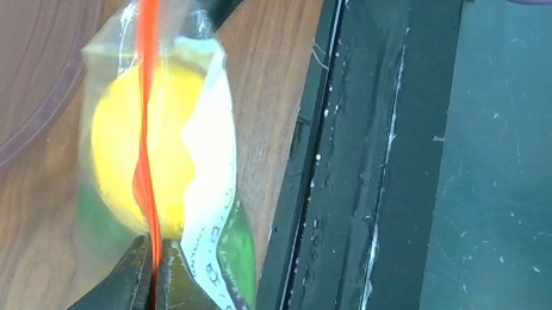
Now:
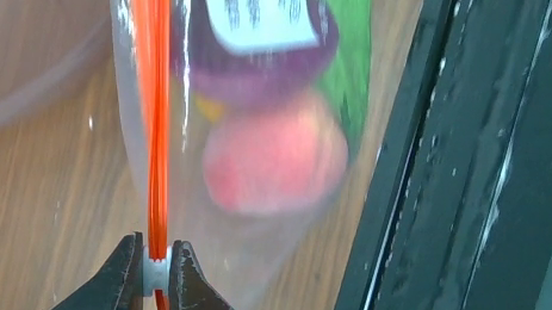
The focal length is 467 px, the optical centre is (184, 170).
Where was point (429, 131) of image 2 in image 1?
[311, 215]
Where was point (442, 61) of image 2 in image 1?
[318, 154]
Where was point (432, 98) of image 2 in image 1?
[312, 185]
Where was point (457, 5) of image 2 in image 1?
[326, 109]
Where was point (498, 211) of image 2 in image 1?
[372, 286]
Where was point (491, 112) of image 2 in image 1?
[359, 199]
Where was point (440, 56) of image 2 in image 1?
[316, 151]
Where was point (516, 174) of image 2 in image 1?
[383, 252]
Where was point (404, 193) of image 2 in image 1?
[294, 271]
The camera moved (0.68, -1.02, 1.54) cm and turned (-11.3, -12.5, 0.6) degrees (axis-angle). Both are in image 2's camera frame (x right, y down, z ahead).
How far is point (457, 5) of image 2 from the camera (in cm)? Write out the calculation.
In image 1: (326, 109)
Lens distortion: small
With the camera's turn undone = (326, 109) rotated by (11.3, 12.5, -0.6) degrees = (457, -3)
Shift in y = -3 − 5 = -8 px, too small to triangulate
Estimated depth ≈ 34.4 cm
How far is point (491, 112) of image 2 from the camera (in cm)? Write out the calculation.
In image 1: (359, 199)
Lens distortion: small
With the camera's turn undone = (359, 199) rotated by (11.3, 12.5, -0.6) degrees = (490, 101)
Shift in y = 101 − 112 = -11 px
Pixels from centre = 101 − 170 = -69 px
Depth = (focal length × move down − pixels from centre × move ahead) ÷ shift = (467 × (-1.02) − (-69) × 1.54) ÷ (-11) = (-476.34 − (-106.26)) ÷ (-11) = -370.08 ÷ (-11) = 33.6 cm
